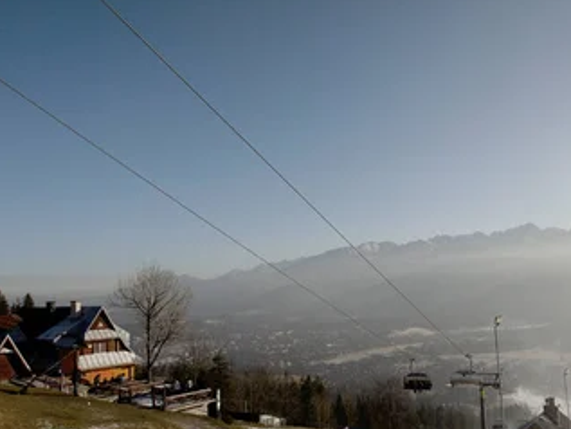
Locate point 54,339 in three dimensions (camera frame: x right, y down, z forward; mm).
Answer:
(-25080, 13722, 56423)

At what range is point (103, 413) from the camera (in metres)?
26.7

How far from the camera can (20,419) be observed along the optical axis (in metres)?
21.3

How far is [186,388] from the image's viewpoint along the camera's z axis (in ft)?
140

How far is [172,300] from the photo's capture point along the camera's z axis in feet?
227

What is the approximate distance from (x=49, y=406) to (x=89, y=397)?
9.19 metres

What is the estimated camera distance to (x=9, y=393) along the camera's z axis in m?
31.2

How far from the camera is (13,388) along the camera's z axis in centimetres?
3600

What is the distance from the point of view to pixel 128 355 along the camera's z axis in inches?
2353

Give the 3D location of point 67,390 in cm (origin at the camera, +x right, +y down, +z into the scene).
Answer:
(-1663, 1349, 3961)

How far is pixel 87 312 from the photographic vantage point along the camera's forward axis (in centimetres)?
5894

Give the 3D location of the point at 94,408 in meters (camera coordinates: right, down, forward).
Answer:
(-10.35, 10.57, 28.11)

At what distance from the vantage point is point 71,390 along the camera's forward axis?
39.7 m
